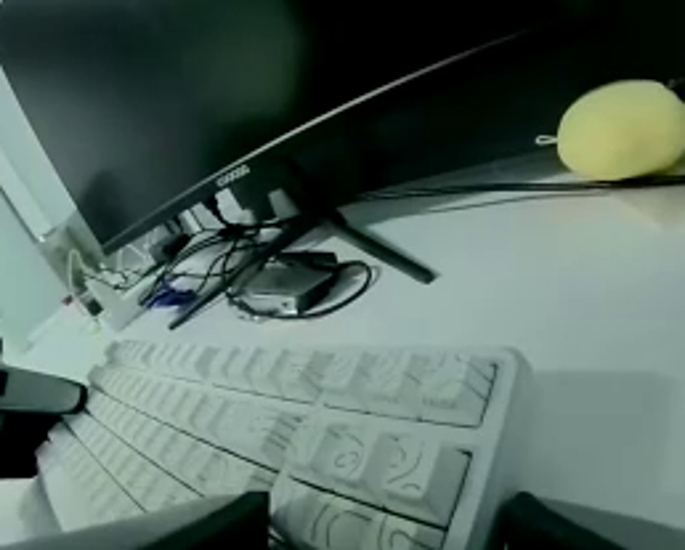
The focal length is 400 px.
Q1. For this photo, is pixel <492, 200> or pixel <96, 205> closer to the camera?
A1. pixel <492, 200>

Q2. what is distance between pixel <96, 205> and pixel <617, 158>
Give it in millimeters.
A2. 573 millimeters

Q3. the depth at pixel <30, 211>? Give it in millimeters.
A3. 1791 millimeters

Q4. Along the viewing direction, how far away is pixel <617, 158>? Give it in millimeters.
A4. 219 millimeters

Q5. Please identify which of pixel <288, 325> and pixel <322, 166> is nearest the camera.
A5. pixel <288, 325>

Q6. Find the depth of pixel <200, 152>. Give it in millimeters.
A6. 369 millimeters

